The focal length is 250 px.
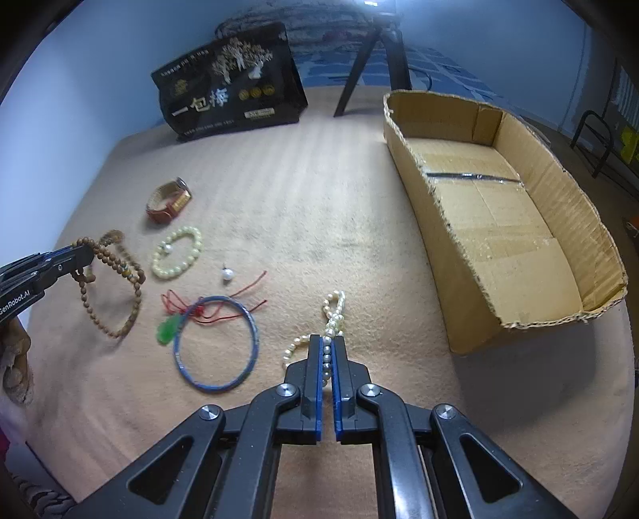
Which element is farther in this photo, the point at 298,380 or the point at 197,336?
the point at 197,336

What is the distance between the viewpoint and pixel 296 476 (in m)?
0.115

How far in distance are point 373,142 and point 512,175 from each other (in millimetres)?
176

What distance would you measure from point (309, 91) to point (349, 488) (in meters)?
0.550

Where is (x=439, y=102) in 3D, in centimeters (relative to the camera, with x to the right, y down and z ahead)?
(13.7, -20.5, 20.8)

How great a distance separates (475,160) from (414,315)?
211 millimetres

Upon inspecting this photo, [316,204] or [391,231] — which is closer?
[391,231]

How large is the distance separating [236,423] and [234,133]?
0.388 meters

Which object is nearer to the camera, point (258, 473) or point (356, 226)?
point (258, 473)

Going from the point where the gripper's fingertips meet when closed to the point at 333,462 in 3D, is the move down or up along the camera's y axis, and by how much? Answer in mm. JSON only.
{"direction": "down", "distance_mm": 76}

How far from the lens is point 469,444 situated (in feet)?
0.163

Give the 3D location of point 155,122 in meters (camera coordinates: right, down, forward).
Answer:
(-0.524, -0.488, 0.524)

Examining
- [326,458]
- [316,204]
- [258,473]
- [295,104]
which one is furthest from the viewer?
[295,104]

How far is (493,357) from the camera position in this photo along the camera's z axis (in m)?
0.133

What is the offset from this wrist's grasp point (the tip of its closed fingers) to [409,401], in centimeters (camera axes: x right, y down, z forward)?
(5.3, 4.0, 0.2)

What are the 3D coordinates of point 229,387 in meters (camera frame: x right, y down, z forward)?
(-0.063, 0.075, 0.147)

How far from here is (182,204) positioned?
0.240 meters

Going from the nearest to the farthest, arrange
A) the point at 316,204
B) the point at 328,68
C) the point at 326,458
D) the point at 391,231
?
the point at 326,458, the point at 391,231, the point at 316,204, the point at 328,68

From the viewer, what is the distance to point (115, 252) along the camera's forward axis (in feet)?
0.754

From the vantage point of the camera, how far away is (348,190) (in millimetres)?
220

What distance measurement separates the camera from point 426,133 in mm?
244

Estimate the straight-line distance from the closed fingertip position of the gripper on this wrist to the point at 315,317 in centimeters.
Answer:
3.7

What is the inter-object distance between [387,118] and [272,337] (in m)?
0.199

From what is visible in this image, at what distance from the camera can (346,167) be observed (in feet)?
0.783

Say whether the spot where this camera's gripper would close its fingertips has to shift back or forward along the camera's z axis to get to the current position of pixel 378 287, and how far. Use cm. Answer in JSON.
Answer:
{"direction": "forward", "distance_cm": 4.0}

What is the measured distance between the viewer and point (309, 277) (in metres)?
0.180

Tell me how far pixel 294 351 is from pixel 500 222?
20.8 centimetres
